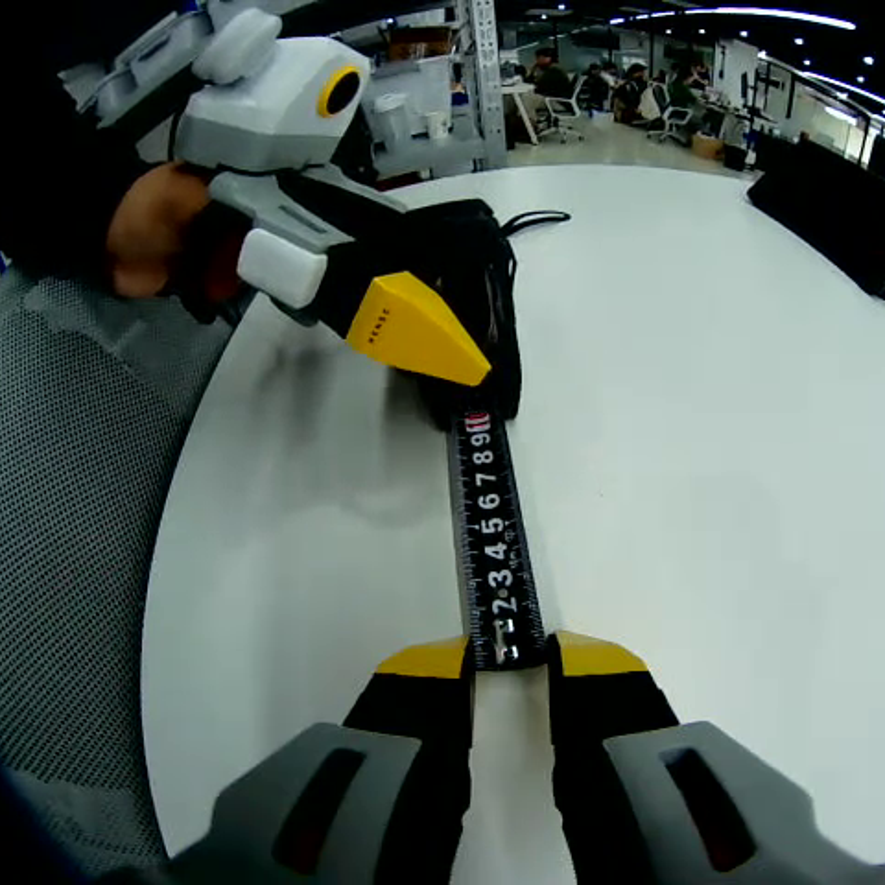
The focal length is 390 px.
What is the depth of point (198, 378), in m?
0.237
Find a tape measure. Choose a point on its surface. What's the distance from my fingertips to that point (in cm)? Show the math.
Where the fingertips would meet: pixel (511, 631), depth ≈ 12.5 cm
Tape measure: pixel (507, 637), depth ≈ 11.2 cm
Ahead = object depth − fingertip depth = 11.2 − 12.5 = -1.3 cm
Right of the fingertips ≈ -0.2 cm
Down from the fingertips ≈ -0.5 cm
Distance = √(ahead² + right² + down²) = √((-1.3)² + (-0.2)² + (-0.5)²) = 1.4 cm
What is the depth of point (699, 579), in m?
0.130
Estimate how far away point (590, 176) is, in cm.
39.1
